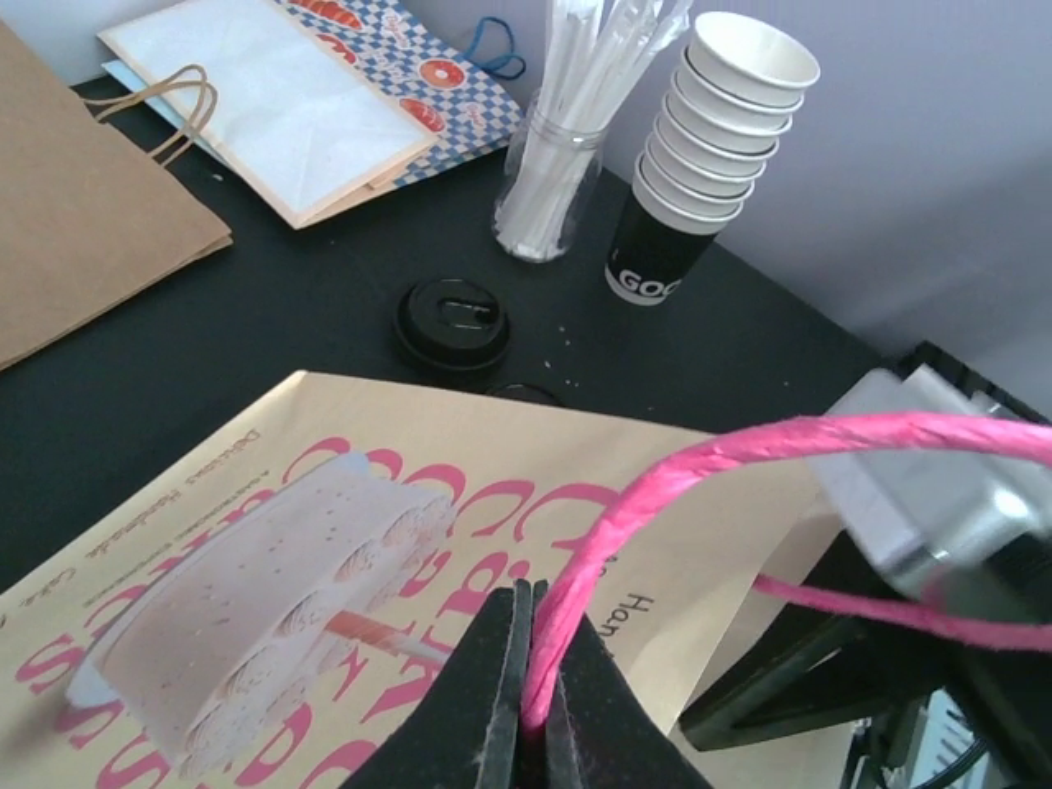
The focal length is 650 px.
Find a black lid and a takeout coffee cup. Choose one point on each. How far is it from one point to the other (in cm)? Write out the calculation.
Black lid: at (451, 324), depth ≈ 45.6 cm
Takeout coffee cup: at (740, 53), depth ≈ 42.3 cm
Offset across the image ≈ 26.3 cm
Depth offset = 45.6 − 42.3 = 3.3 cm
Distance = √(offset across the image² + depth offset²) = √(26.3² + 3.3²) = 26.5 cm
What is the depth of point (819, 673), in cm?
17.6
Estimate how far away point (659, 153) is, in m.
0.457
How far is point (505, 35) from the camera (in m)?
0.705
